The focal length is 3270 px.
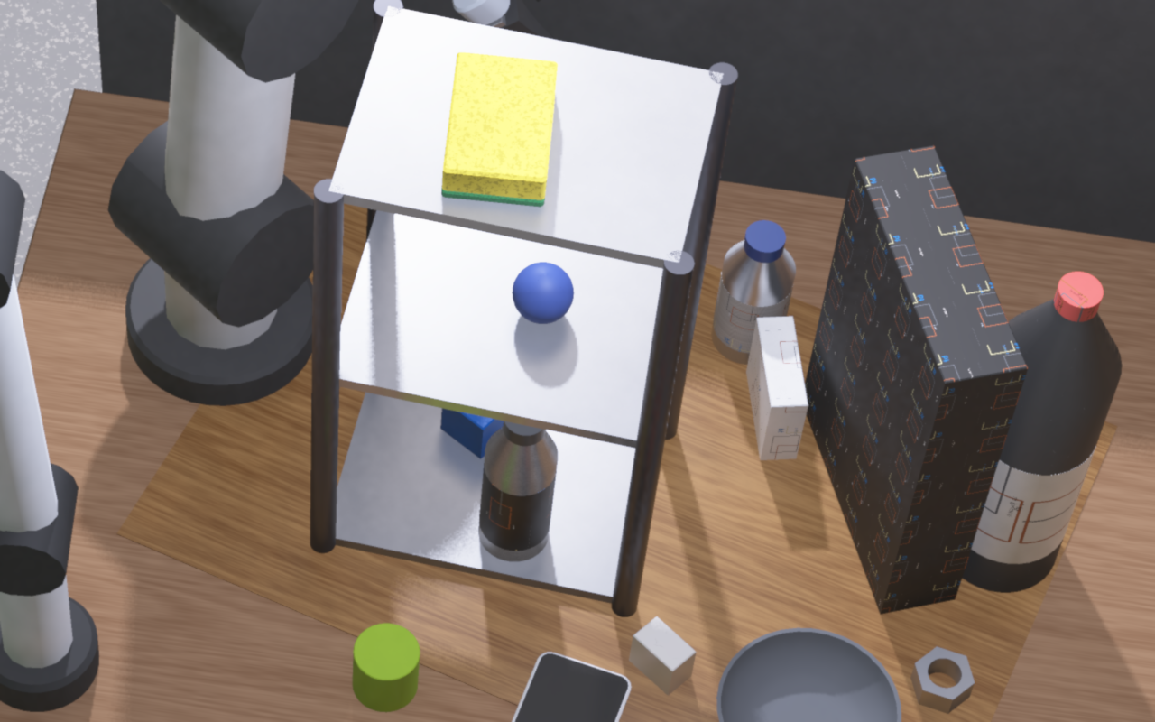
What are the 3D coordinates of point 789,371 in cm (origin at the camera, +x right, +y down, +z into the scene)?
(15.6, 0.8, 241.9)

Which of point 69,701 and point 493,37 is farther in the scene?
point 69,701

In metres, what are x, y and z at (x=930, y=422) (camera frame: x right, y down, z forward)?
(0.237, 0.041, 2.193)

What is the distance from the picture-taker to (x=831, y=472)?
2443 mm

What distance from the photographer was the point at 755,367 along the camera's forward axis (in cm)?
246.0

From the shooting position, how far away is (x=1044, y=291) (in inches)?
101.26

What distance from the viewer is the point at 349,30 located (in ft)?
8.899

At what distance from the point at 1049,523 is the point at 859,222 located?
0.863 feet

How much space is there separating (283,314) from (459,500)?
20.0 centimetres

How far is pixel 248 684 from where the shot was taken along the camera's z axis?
2313 millimetres

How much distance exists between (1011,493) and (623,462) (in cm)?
30.2

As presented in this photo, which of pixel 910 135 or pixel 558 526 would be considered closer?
pixel 558 526

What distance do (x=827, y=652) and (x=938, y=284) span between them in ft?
0.993

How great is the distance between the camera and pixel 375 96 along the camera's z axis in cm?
210.4

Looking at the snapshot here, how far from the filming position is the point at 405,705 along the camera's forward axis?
7.580 feet

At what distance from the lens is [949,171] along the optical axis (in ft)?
9.060

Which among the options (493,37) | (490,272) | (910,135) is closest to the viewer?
(493,37)
